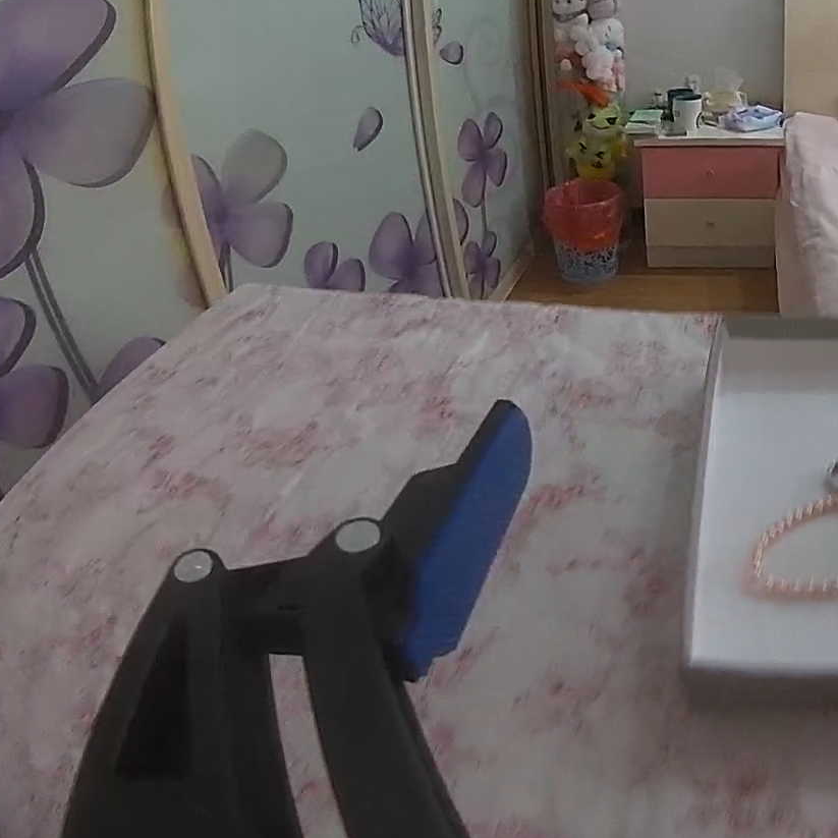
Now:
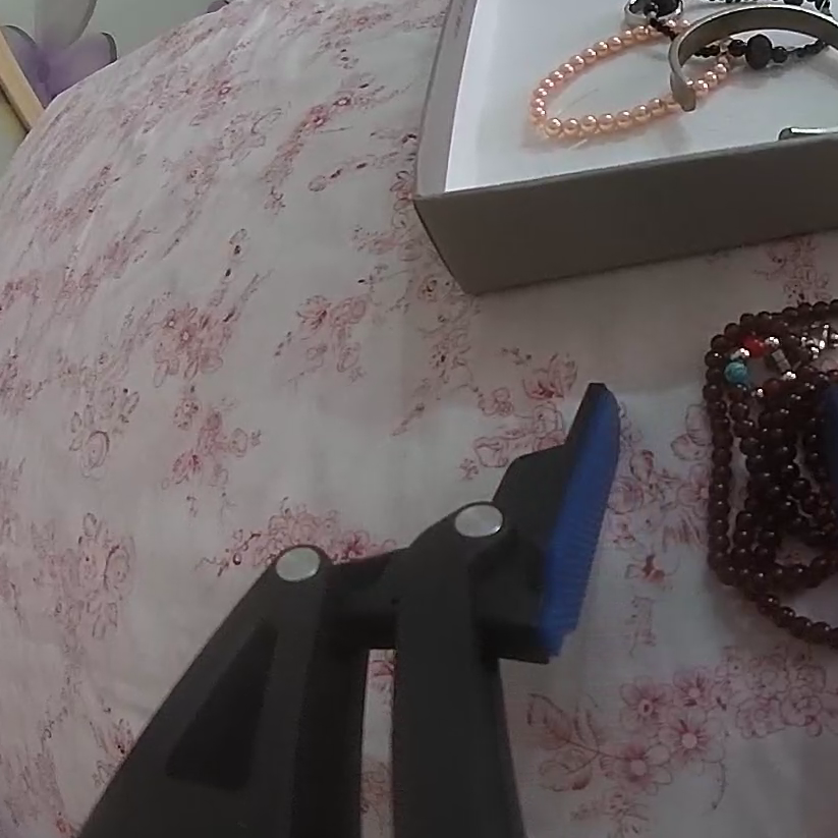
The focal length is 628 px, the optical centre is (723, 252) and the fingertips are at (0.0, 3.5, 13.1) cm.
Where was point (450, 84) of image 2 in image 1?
[694, 542]
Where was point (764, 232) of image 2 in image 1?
out of view
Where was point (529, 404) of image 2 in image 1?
[732, 792]
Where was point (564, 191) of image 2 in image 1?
[786, 681]
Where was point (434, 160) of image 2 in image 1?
[687, 624]
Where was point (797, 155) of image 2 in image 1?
out of view
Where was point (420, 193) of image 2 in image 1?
[688, 657]
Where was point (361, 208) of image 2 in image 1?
[597, 606]
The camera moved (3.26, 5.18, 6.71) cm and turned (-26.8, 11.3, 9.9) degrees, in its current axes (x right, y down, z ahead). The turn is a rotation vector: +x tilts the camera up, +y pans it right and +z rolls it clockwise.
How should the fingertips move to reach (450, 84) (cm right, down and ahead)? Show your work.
In image 1: (694, 542)
Lens distortion: too large to triangulate
Depth by eye ≈ 15.8 cm
Right of the camera ≈ -7.6 cm
Down from the camera ≈ -4.7 cm
Offset = (right, down, depth) - fingertips = (-7.6, -4.7, 15.8) - (0.0, 3.5, 13.1) = (-7.6, -8.2, 2.7) cm
Between the fingers? no
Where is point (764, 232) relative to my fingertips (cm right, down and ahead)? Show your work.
In image 1: out of view, so can't triangulate
Depth by eye ≈ 14.8 cm
Right of the camera = (x - centre x) × depth / focal length = (764 - 723) × 14.8 / 628 = 1.0 cm
Down from the camera = (y - centre y) × depth / focal length = (232 - 252) × 14.8 / 628 = -0.5 cm
Offset = (right, down, depth) - fingertips = (1.0, -0.5, 14.8) - (0.0, 3.5, 13.1) = (1.0, -4.0, 1.7) cm
Between the fingers? no
